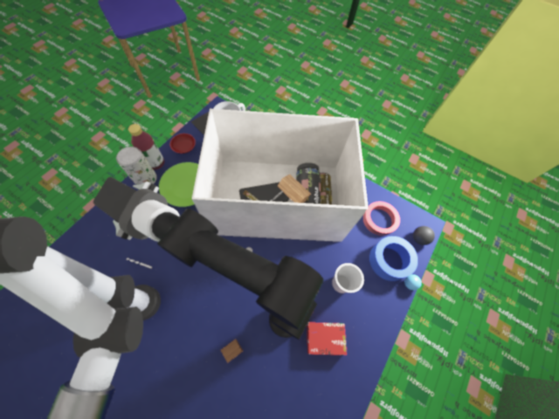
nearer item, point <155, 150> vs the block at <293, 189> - the block at <293, 189>
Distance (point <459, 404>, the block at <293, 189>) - 138 cm
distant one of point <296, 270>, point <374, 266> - point <374, 266>
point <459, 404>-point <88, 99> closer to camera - point <459, 404>
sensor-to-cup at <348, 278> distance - 73 cm
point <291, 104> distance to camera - 203 cm
